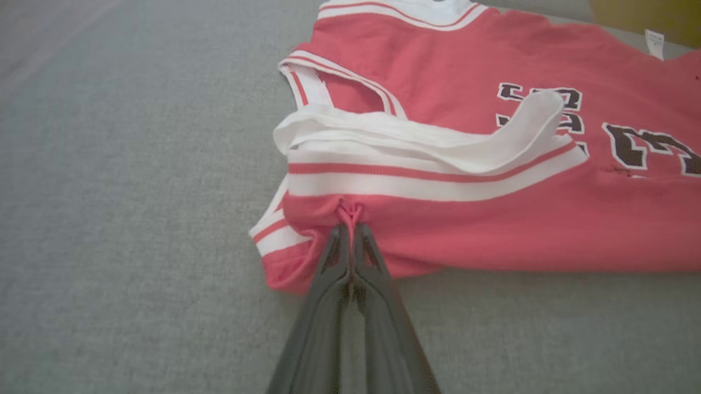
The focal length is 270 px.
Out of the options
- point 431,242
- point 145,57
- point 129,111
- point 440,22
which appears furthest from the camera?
point 440,22

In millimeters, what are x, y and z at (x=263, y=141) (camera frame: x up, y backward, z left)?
(40, -157, 51)

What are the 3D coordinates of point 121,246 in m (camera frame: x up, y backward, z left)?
(-0.018, -0.123, 0.107)

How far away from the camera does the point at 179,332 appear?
0.11 m

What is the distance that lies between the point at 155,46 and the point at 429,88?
219 millimetres

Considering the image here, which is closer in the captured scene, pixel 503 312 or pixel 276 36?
pixel 503 312

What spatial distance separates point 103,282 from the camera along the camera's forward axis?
0.12 meters

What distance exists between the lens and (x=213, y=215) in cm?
13.3

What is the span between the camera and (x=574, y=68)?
0.22 m

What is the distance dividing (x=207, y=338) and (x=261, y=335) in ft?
0.07

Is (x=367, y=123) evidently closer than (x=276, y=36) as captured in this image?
Yes

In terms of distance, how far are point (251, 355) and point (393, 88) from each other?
0.18 meters

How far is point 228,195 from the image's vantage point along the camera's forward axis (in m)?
0.14

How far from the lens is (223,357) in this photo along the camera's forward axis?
0.354 feet

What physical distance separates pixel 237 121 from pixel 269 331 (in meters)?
0.12

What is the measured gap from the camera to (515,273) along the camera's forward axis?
0.432 feet

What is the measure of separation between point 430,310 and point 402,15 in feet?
0.79

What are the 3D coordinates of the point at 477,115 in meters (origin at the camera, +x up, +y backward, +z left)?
(0.063, -0.177, -0.085)

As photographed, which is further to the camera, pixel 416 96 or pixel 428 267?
pixel 416 96

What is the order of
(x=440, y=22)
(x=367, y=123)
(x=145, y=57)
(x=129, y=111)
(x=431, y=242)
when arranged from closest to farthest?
(x=431, y=242) → (x=367, y=123) → (x=129, y=111) → (x=145, y=57) → (x=440, y=22)

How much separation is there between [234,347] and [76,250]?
0.294 feet

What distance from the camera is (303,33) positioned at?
226 millimetres

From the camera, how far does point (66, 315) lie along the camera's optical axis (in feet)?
0.35
